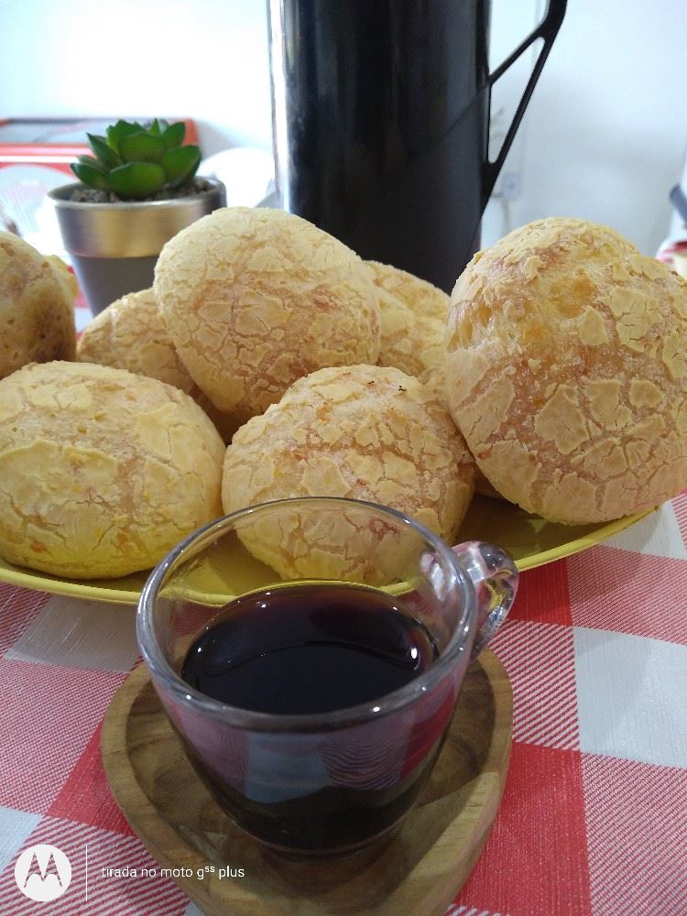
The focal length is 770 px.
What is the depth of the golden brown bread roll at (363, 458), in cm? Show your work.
Endpoints: (222, 471), (475, 471)
Actual size ≈ 7.2 cm
Size in pixels = 475 − 222 = 253 px
Distance = focal length × actual size ÷ size in pixels = 770 × 7.2 ÷ 253 = 21.9 cm
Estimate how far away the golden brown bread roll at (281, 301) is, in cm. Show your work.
Endpoints: (171, 342), (362, 259)
Actual size ≈ 6.7 cm
Size in pixels = √((362 − 171)² + (342 − 259)²) = 208 px
Distance = focal length × actual size ÷ size in pixels = 770 × 6.7 ÷ 208 = 24.8 cm
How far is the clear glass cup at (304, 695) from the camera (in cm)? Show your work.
Endpoints: (136, 609), (512, 607)
Actual size ≈ 7.4 cm
Size in pixels = √((512 − 136)² + (609 − 607)²) = 376 px
Distance = focal length × actual size ÷ size in pixels = 770 × 7.4 ÷ 376 = 15.2 cm
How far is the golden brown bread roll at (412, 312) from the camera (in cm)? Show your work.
Endpoints: (407, 272), (407, 374)
Actual size ≈ 3.7 cm
Size in pixels = 374 − 272 = 102 px
Distance = focal length × actual size ÷ size in pixels = 770 × 3.7 ÷ 102 = 27.9 cm
